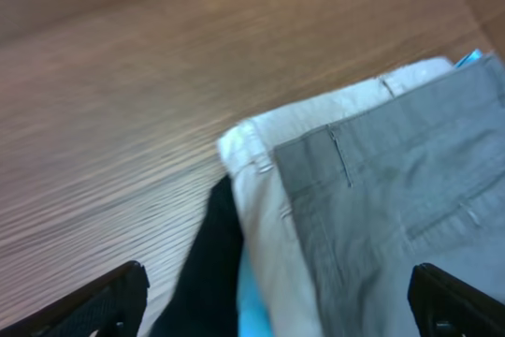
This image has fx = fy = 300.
If the grey garment seen at 433,182 were pushed to the right in the image, would it end up nearer the photo's centre?
1) yes 2) no
Answer: 2
Looking at this photo's reflection in a mirror, which side of the picture is the stitched pocket seen at 462,223 on, right or left?
1) right 2) left
Answer: 2
Is the right half of the image free of the part of the grey garment seen at 433,182?
1) yes 2) no
Answer: 2
